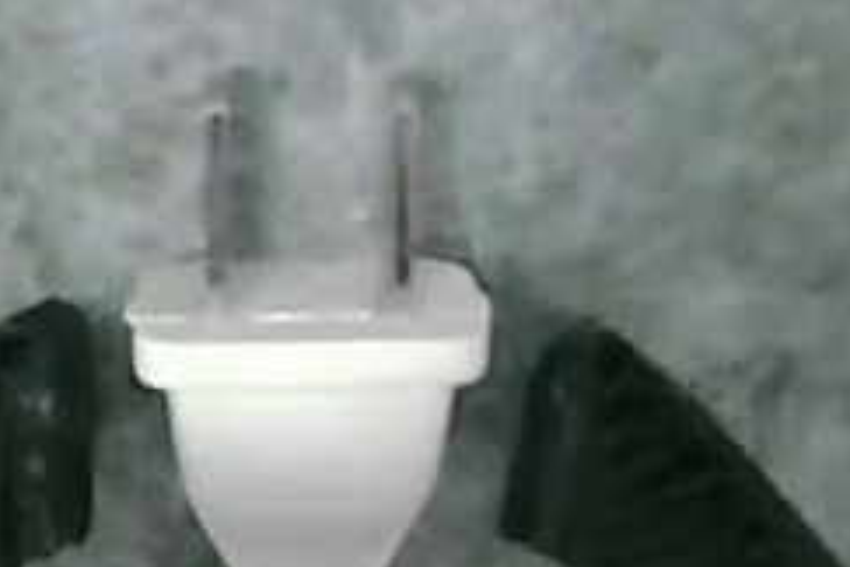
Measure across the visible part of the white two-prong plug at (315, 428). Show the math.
Real size: about 2.1 cm
Edges: (142, 376), (440, 466)
Apparent size = sqrt((440 - 142)^2 + (466 - 376)^2) = 311 px
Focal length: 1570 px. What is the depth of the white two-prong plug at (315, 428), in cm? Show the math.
Depth = focal length * real size / apparent size = 1570 * 2.1 / 311 = 10.6 cm
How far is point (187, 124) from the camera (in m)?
0.11
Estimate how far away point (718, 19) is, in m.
0.11
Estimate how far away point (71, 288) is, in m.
0.11
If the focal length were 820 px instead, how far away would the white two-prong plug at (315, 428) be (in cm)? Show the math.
Depth = focal length * real size / apparent size = 820 * 2.1 / 311 = 5.5 cm
